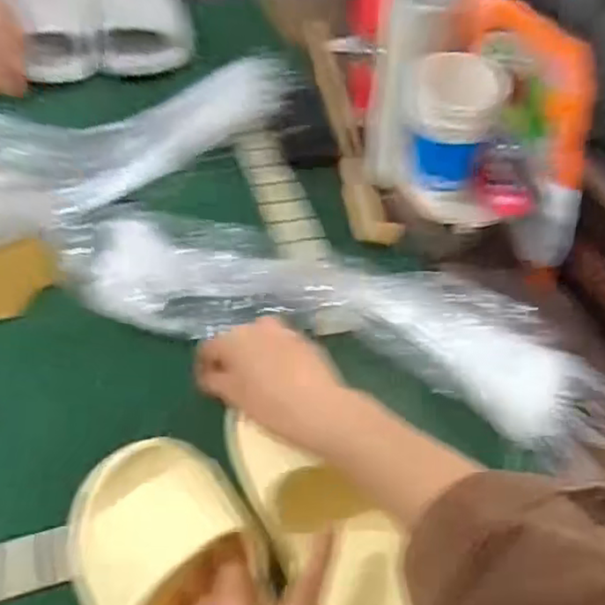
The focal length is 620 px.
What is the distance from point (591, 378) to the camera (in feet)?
1.60

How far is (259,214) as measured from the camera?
0.67 m

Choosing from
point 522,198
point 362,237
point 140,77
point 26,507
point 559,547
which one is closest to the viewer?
point 559,547

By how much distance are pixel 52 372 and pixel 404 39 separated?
43.6cm

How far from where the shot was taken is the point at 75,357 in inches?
21.59

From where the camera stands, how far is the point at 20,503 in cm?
49.2

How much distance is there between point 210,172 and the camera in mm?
693

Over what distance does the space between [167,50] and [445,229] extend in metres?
0.50

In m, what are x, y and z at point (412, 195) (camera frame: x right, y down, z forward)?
(0.102, -0.095, 0.581)

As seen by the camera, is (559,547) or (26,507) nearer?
(559,547)

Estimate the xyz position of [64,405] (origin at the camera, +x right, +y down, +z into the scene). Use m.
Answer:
(-0.199, 0.089, 0.535)

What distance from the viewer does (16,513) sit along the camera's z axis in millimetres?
487

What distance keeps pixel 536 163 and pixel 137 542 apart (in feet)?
1.40

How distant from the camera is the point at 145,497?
1.302 feet

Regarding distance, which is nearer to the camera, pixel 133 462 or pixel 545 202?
pixel 133 462

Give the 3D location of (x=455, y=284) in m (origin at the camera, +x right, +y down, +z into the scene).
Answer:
(0.139, -0.015, 0.558)

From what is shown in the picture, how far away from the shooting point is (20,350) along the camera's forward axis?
539 mm

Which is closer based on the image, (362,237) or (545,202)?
(545,202)

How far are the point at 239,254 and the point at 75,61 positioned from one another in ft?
1.35

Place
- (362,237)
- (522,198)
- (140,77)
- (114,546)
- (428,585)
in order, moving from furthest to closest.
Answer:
(140,77), (362,237), (522,198), (114,546), (428,585)

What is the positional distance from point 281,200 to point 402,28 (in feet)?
0.65

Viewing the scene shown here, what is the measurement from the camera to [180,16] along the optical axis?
90.3 centimetres

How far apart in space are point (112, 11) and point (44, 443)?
0.57m
